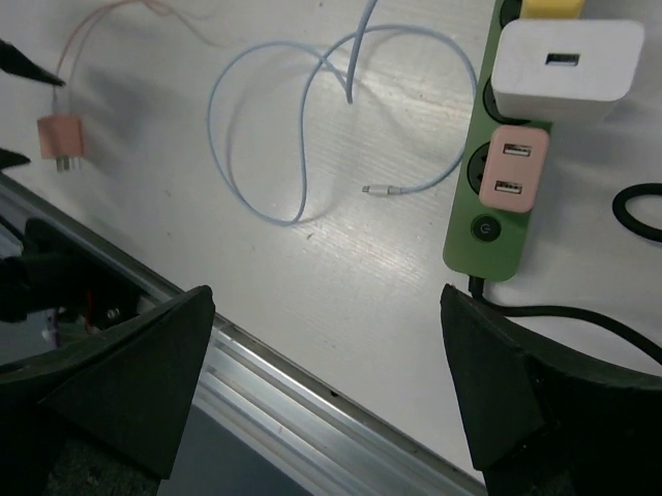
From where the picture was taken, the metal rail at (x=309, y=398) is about 34.8 centimeters away.
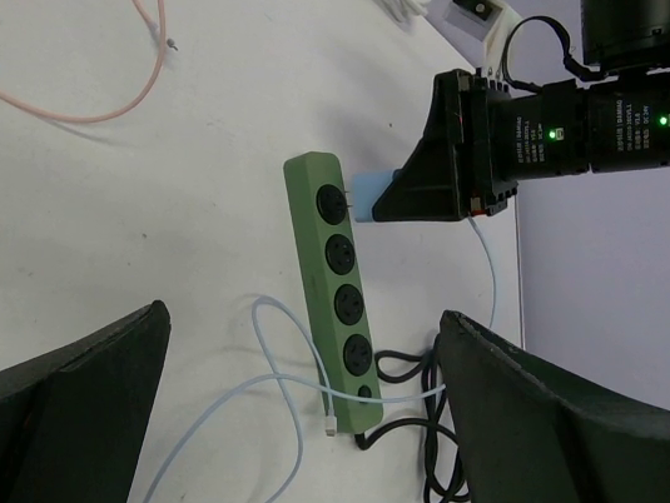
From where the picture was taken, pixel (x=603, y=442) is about 6.2 centimeters away.
